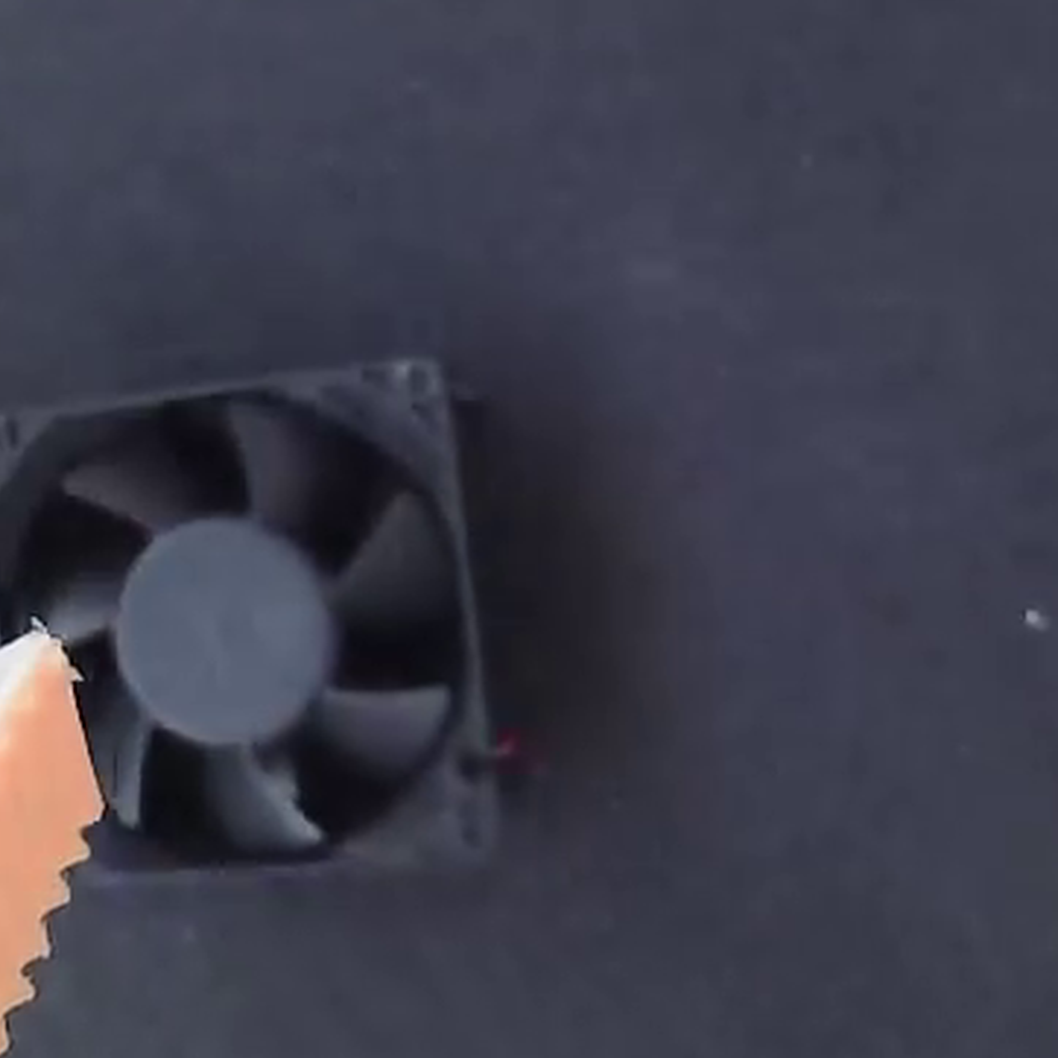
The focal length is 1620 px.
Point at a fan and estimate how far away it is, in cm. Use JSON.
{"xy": [244, 574], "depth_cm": 28.3}
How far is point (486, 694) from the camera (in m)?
0.315
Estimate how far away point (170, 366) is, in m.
0.318
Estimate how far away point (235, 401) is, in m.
0.289
